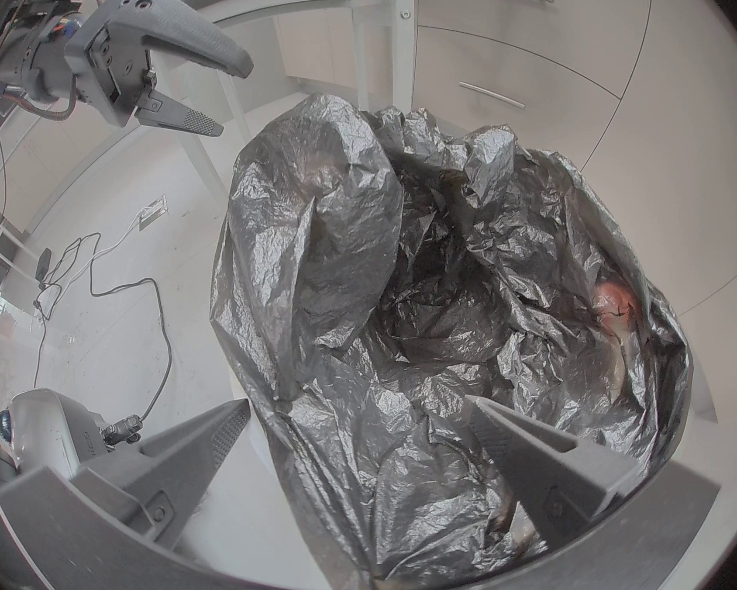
From the camera's point of view, which is nearer: the spot at (442, 101) or the spot at (535, 282)?
spot at (535, 282)
From the camera's point of view, which is nearer: the spot at (171, 231) or the spot at (437, 170)?
spot at (437, 170)
From the camera's point of view, which is nearer: the spot at (186, 173) or the spot at (197, 295)?
spot at (197, 295)
How far does the spot at (171, 231) sit from the spot at (535, 282) (mm)? Roughly is fine. Number only.
748
The spot at (334, 88) is how far from the camera (mm)? Roughly is fine. Number only.
711
